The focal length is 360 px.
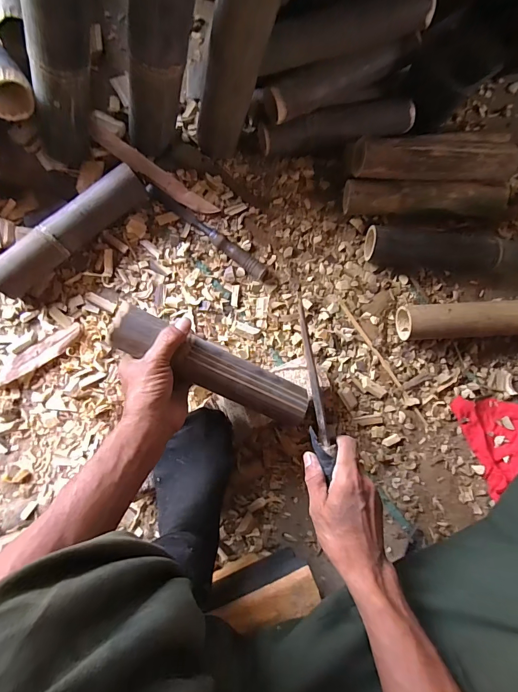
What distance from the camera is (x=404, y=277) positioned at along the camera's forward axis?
24.36 inches

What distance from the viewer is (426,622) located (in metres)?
0.398

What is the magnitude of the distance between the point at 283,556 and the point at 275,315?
360mm

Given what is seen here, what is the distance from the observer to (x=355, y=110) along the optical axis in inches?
23.84

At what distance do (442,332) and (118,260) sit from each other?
1.743ft

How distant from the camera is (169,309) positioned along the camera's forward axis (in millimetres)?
584

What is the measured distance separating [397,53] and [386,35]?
0.038m

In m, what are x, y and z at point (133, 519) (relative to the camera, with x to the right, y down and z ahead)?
(-0.183, 0.252, 0.529)

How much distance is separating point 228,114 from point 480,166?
404 mm

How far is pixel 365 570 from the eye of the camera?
370 mm

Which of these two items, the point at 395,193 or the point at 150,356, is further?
the point at 395,193

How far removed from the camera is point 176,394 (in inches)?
16.59

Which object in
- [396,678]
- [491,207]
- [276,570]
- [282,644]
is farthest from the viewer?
[491,207]

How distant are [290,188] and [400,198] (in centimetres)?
18.3

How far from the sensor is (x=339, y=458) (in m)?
0.426

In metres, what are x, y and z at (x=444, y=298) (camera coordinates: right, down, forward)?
(0.322, -0.082, 0.628)

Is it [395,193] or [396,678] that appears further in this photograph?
[395,193]

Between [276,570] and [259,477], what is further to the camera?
[259,477]

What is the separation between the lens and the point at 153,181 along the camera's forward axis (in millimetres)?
601

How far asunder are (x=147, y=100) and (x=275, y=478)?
58.0cm

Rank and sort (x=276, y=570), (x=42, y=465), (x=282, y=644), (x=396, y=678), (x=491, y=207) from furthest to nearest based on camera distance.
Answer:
(x=491, y=207), (x=42, y=465), (x=276, y=570), (x=282, y=644), (x=396, y=678)

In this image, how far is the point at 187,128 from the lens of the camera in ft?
2.068

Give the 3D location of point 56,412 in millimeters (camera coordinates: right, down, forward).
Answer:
(-308, 101, 550)
